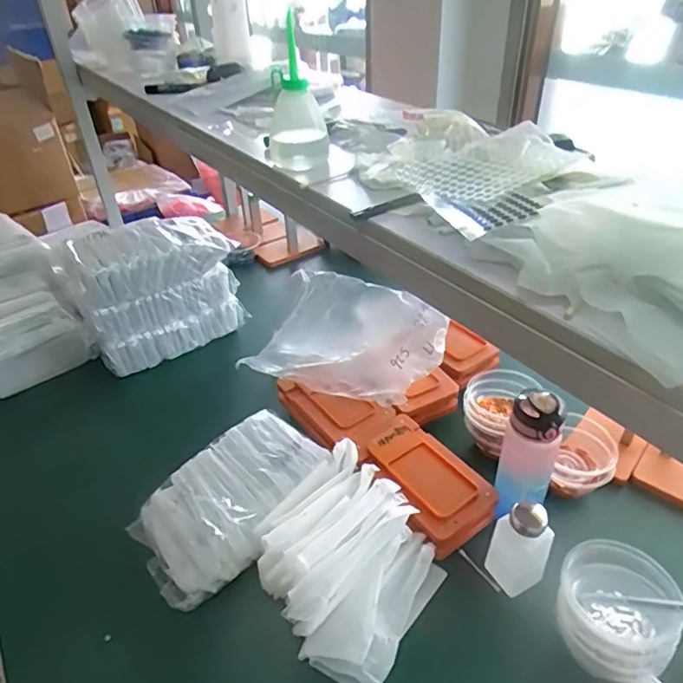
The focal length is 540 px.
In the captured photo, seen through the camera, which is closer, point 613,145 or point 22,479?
point 22,479

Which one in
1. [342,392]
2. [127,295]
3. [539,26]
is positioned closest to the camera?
[342,392]

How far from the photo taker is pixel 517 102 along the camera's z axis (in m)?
2.300

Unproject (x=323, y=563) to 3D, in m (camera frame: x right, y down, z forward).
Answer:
(-0.021, 0.259, 0.625)

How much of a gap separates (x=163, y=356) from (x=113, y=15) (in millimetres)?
766

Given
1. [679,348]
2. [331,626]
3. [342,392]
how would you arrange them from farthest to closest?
[342,392], [331,626], [679,348]

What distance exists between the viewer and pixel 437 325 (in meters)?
0.781

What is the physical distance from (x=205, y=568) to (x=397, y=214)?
0.491m

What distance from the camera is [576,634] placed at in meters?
0.567

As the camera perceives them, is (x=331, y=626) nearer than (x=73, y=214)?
Yes

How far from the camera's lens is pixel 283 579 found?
0.631 m

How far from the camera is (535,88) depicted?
2235mm

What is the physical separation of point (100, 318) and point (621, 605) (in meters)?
0.899

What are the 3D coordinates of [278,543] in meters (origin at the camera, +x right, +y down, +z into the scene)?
(-0.075, 0.241, 0.642)

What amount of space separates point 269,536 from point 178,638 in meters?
0.213

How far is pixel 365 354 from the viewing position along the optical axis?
2.599ft

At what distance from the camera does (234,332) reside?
45.41 inches

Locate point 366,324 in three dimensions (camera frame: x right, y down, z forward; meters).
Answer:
(0.038, -0.026, 0.832)

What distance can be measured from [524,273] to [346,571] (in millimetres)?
423

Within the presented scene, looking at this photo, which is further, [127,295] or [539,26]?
[539,26]

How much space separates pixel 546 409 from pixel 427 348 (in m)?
0.205

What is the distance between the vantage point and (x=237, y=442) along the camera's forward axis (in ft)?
2.623

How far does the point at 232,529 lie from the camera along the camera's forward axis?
0.688 meters
